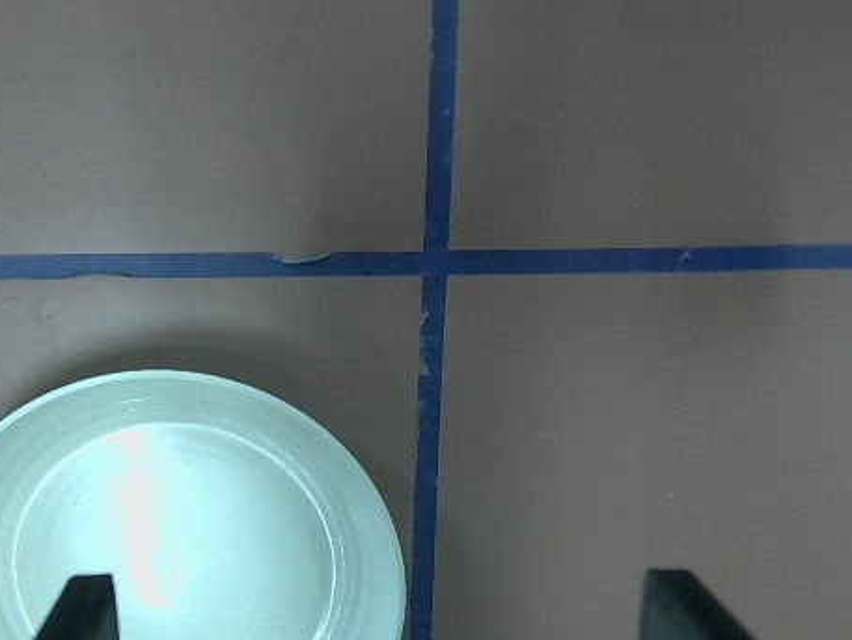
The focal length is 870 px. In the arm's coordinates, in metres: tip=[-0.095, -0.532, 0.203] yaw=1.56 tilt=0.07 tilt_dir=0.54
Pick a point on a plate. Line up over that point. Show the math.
Plate: at (239, 530)
Where the gripper would land: (336, 349)
Offset right in the image ≈ -0.042 m
Offset up in the image ≈ -0.077 m
Image right, in the arm's axes = (cos(yaw), sin(yaw)) = (cos(1.56), sin(1.56)) = (0.011, 1.000)
Image up, in the arm's axes = (-sin(yaw), cos(yaw)) = (-1.000, 0.011)
Move = offset right × image right + offset up × image up = -0.042 × (0.011, 1.000) + (-0.077) × (-1.000, 0.011) = (0.077, -0.043) m
Target = tip + move = (-0.095, -0.532) + (0.077, -0.043) = (-0.018, -0.575) m
Length of the move = √(0.077² + (-0.043)²) = 0.088 m
Lined up before the move (within 0.02 m)? 0.088 ≥ 0.02, so no
